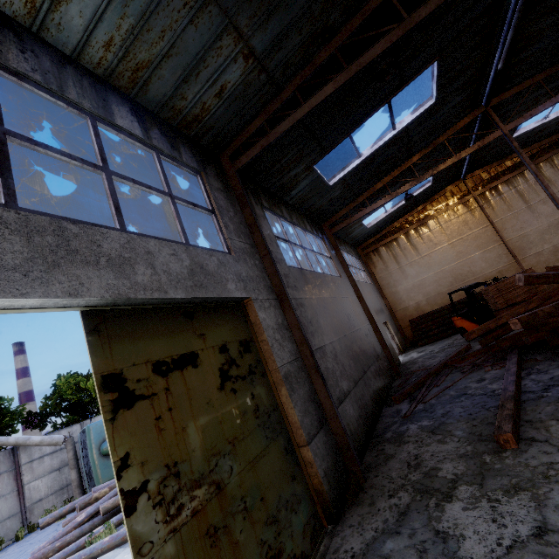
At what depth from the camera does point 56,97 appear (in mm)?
3703

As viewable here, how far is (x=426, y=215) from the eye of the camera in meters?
19.4

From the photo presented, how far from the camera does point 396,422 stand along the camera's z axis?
24.1 feet

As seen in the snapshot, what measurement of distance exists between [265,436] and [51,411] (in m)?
22.8

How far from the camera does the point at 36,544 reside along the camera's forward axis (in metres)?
10.2

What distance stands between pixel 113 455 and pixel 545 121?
21.5m

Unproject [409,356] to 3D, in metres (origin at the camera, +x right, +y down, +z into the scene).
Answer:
(7.20, 4.29, 15.52)

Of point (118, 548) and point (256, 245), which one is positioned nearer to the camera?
point (256, 245)

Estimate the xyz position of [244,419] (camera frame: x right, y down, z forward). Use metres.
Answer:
(-0.51, 2.02, 4.04)

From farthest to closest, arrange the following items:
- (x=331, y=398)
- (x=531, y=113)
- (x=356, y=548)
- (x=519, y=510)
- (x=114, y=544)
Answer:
(x=531, y=113)
(x=114, y=544)
(x=331, y=398)
(x=356, y=548)
(x=519, y=510)

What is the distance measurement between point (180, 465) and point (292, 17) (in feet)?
24.0

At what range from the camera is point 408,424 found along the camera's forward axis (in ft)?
22.7

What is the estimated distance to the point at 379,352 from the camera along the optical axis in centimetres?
1188

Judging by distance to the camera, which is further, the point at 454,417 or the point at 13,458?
the point at 13,458

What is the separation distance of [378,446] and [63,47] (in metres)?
9.32

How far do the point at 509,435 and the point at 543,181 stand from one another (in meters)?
10.4

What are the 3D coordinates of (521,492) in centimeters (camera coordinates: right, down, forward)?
(306, 269, 354)

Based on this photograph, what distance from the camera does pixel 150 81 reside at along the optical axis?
16.5 feet

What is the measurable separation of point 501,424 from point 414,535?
2.52 m

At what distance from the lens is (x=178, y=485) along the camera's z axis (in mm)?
2873

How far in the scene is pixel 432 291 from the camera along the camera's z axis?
18984 millimetres

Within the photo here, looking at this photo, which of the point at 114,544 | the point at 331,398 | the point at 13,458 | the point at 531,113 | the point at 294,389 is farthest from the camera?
the point at 13,458

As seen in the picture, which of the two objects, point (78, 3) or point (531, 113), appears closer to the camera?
point (78, 3)
